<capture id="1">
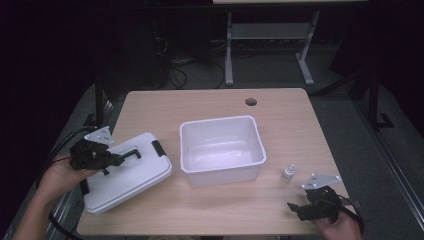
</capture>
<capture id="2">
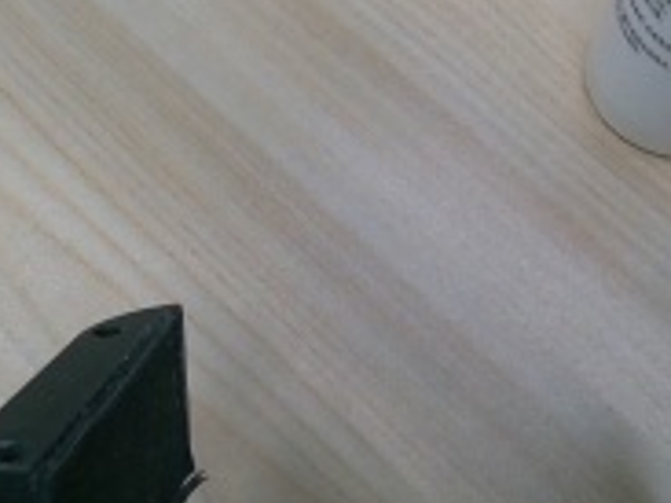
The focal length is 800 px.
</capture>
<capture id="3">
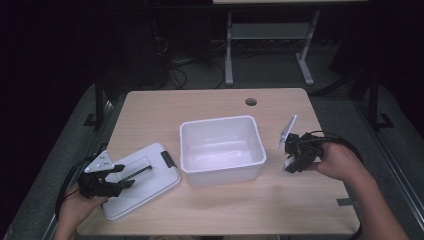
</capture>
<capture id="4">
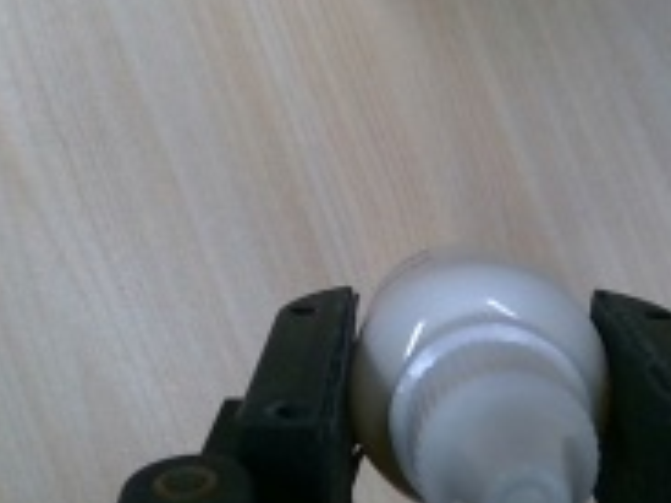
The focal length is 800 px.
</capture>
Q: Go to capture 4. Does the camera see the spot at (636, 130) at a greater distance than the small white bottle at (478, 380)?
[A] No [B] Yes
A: B
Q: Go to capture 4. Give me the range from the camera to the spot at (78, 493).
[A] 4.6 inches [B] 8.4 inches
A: B
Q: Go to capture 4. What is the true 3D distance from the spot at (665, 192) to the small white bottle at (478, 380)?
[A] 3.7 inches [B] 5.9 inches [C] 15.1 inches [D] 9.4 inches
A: B
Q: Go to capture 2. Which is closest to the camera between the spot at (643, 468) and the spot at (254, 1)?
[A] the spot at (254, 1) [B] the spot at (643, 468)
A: B
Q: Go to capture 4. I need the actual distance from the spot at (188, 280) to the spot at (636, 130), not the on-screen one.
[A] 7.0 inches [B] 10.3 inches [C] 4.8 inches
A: C
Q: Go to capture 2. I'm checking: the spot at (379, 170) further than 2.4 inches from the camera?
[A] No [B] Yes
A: B
